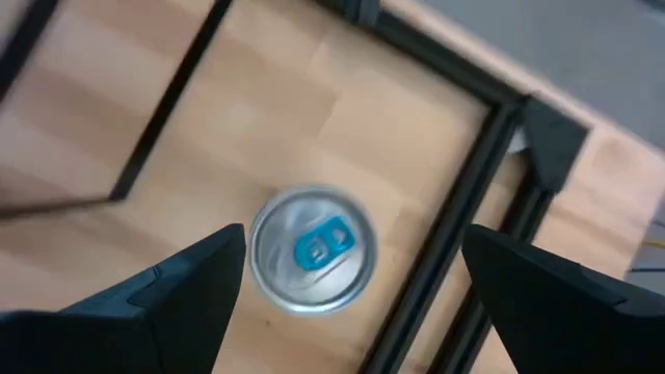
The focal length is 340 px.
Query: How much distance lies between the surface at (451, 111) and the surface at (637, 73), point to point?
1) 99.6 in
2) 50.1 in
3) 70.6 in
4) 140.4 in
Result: 2
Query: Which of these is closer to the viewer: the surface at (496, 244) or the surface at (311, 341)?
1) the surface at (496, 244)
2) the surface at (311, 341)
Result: 1
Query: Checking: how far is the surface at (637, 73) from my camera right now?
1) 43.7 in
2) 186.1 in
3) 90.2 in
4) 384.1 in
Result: 1
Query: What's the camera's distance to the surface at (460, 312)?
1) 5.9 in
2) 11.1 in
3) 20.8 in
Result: 2
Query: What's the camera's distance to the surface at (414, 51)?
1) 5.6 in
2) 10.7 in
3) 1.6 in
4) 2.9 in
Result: 2
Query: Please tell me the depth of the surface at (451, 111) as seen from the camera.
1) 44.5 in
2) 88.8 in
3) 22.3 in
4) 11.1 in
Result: 4
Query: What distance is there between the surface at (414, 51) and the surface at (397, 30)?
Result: 0.8 in
